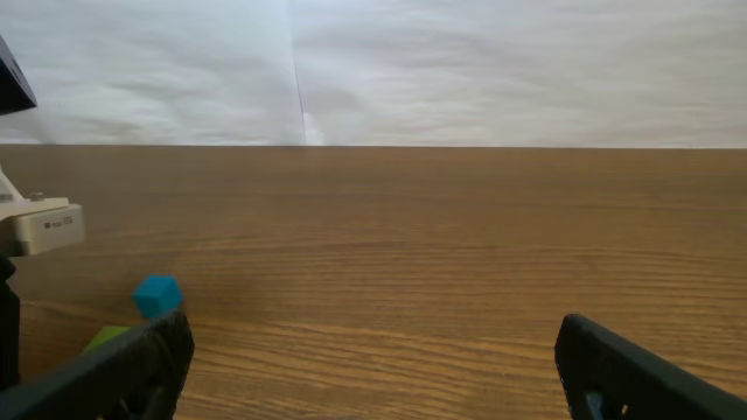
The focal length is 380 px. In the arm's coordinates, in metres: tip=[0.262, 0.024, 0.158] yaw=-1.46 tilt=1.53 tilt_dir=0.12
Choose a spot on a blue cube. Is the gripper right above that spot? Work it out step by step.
Blue cube: pixel (156, 295)
Where the gripper would land: below the image
Offset right in the image ≈ -0.199 m
Offset up in the image ≈ 0.172 m
Image right, in the arm's axes = (cos(yaw), sin(yaw)) = (cos(-1.46), sin(-1.46)) = (0.111, -0.994)
Image up, in the arm's axes = (-sin(yaw), cos(yaw)) = (0.994, 0.111)
Move = offset right × image right + offset up × image up = -0.199 × (0.111, -0.994) + 0.172 × (0.994, 0.111) = (0.149, 0.217) m
Goal = tip + move = (0.262, 0.024) + (0.149, 0.217) = (0.411, 0.241) m
Distance to move = √(0.149² + 0.217²) = 0.263 m
Lined up (within 0.02 m)? 0.263 ≥ 0.02, so no
